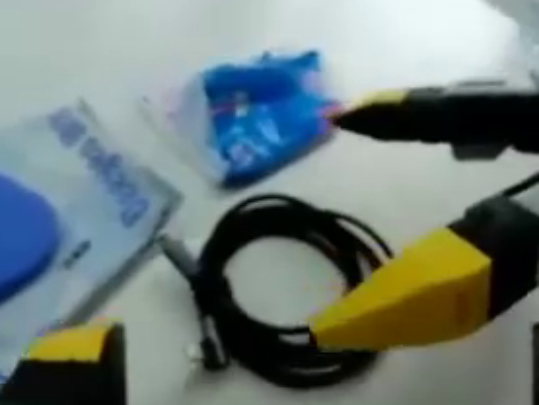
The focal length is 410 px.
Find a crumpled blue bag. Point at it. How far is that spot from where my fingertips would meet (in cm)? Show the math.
Where the fingertips would meet: at (318, 314), depth ≈ 12.4 cm
Crumpled blue bag: at (257, 111), depth ≈ 27.7 cm
Forward = object depth - fingertip depth = 27.7 - 12.4 = 15.3 cm
Right of the fingertips ≈ -4.4 cm
Down from the fingertips ≈ -8.0 cm
Straight-line distance = √(forward² + right² + down²) = √(15.3² + (-4.4)² + (-8.0)²) = 17.8 cm
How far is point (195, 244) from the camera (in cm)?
20.0
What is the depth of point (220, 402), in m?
0.14
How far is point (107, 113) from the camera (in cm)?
24.1
